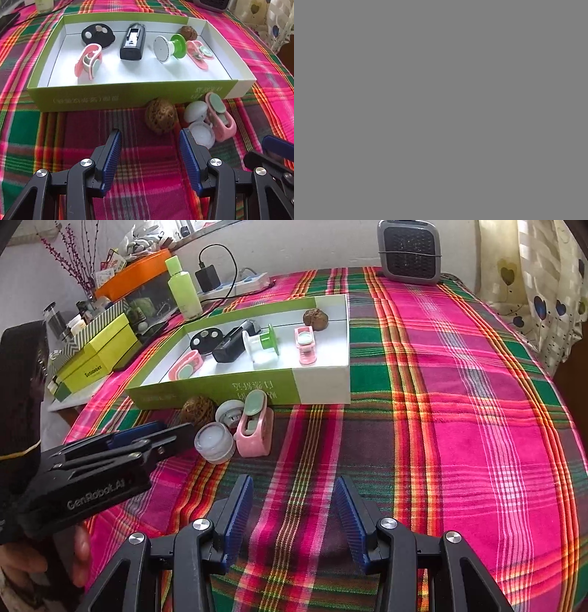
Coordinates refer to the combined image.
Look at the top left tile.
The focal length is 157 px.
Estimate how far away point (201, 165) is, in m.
0.075
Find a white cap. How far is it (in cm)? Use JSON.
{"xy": [195, 110], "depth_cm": 13.5}
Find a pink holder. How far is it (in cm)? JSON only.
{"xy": [198, 52], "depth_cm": 19.8}
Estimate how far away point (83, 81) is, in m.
0.158
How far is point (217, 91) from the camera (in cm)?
15.6
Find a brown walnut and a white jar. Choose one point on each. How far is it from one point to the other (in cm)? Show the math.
Brown walnut: pixel (161, 115), depth ≈ 12.0 cm
White jar: pixel (201, 134), depth ≈ 12.5 cm
Offset in the image plane ≈ 3.9 cm
Depth offset = 12.5 − 12.0 = 0.5 cm
Distance = √(offset in the image plane² + depth offset²) = √(3.9² + 0.5²) = 3.9 cm
